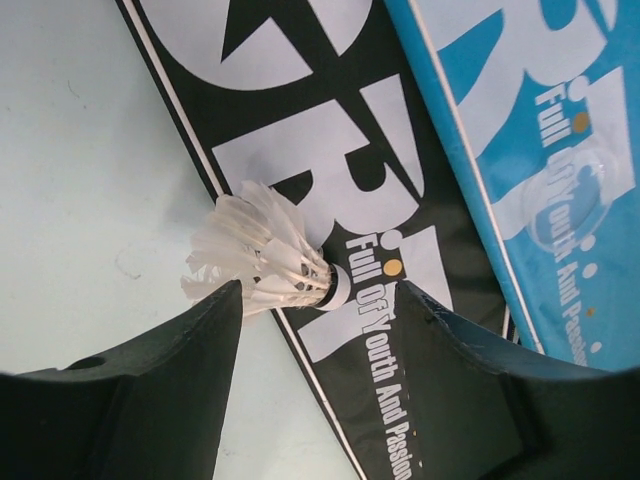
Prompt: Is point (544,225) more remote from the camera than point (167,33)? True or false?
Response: true

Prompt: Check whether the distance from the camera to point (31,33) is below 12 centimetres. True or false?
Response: false

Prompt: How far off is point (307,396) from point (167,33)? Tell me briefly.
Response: Looks like 23.3 centimetres.

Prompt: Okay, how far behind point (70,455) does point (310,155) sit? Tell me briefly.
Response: Something like 14.6 centimetres.

